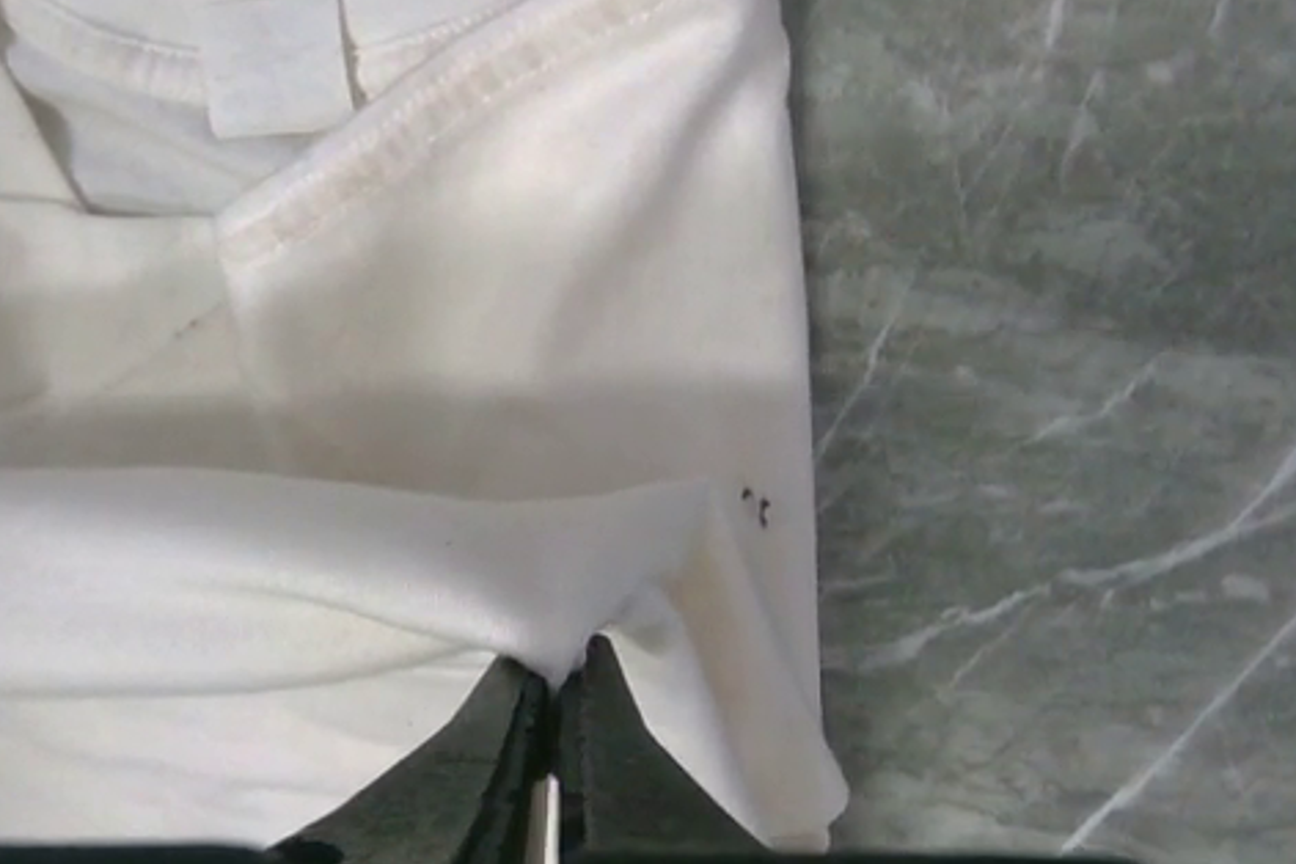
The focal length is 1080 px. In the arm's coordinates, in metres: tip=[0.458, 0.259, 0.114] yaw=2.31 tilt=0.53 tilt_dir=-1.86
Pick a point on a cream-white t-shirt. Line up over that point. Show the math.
Cream-white t-shirt: pixel (312, 323)
Spot straight below the gripper: (700, 450)
Error right in the image ≈ -0.086 m
Error up in the image ≈ 0.022 m
Image right, in the arm's axes = (cos(yaw), sin(yaw)) = (cos(2.31), sin(2.31)) = (-0.674, 0.739)
Image up, in the arm's axes = (-sin(yaw), cos(yaw)) = (-0.739, -0.674)
Move = error right * image right + error up * image up = -0.086 * (-0.674, 0.739) + 0.022 * (-0.739, -0.674) = (0.042, -0.078) m
Goal = tip + move = (0.458, 0.259) + (0.042, -0.078) = (0.500, 0.181) m
Length of the move = sqrt(0.042^2 + (-0.078)^2) = 0.089 m
Lined up to begin with (within 0.02 m)? 0.089 >= 0.02, so no
